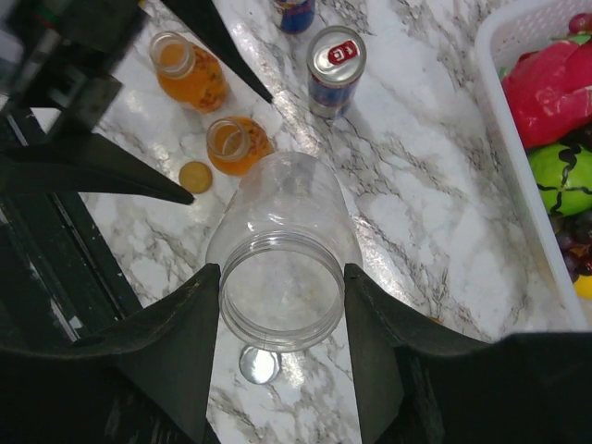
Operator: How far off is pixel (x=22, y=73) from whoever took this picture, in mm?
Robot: 158 mm
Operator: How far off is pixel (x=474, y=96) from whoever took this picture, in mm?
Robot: 437 mm
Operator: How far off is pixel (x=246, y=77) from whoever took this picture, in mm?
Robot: 219 mm
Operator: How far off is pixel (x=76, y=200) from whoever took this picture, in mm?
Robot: 465 mm
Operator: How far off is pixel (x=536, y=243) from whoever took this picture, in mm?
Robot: 409 mm
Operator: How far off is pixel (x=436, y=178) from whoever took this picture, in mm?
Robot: 444 mm
